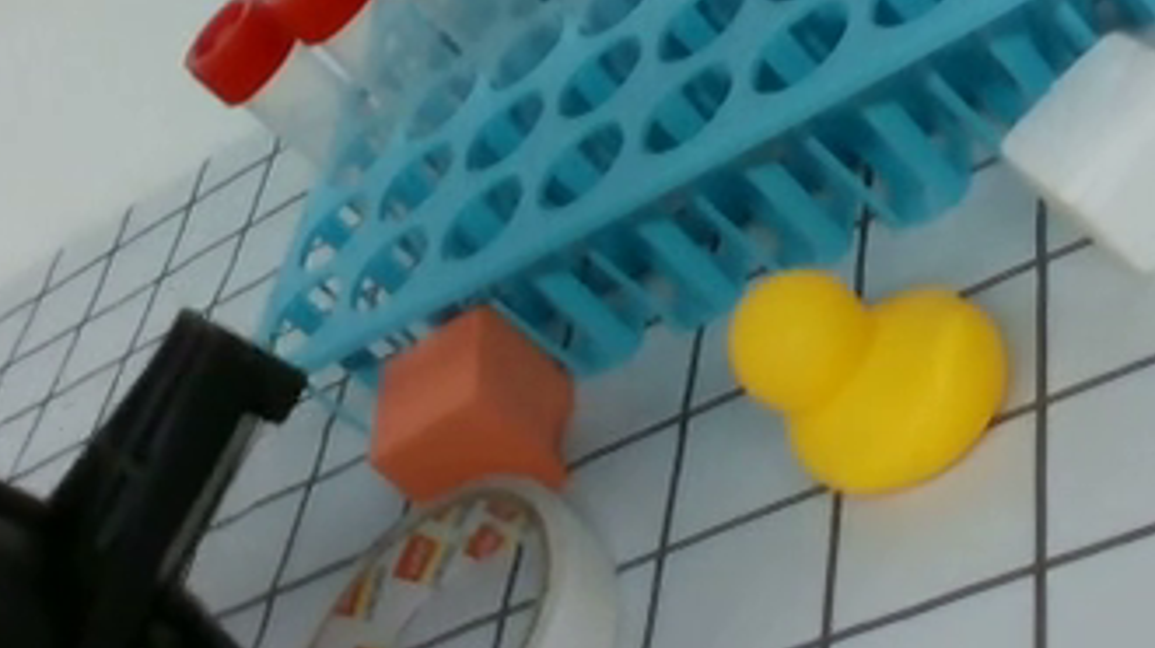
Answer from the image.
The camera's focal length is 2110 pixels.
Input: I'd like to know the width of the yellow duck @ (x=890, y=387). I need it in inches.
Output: 2.0
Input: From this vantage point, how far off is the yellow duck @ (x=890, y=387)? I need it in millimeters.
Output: 393
